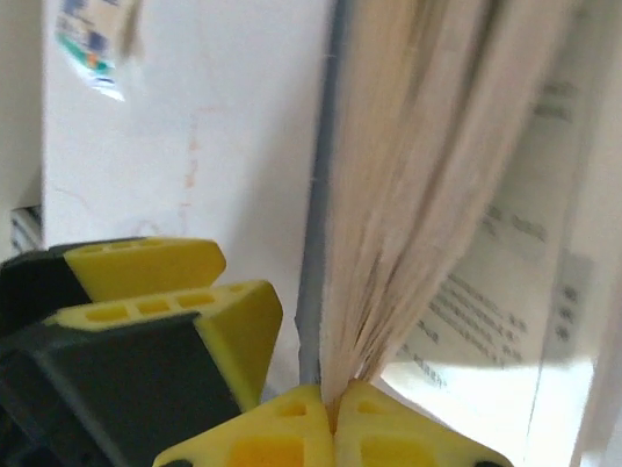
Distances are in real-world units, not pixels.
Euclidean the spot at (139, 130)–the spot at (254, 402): 23 cm
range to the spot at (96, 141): 35 cm
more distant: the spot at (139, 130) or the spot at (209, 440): The spot at (139, 130)
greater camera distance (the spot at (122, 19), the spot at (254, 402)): The spot at (122, 19)
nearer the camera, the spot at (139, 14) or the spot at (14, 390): The spot at (14, 390)
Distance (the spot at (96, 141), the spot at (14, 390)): 28 cm
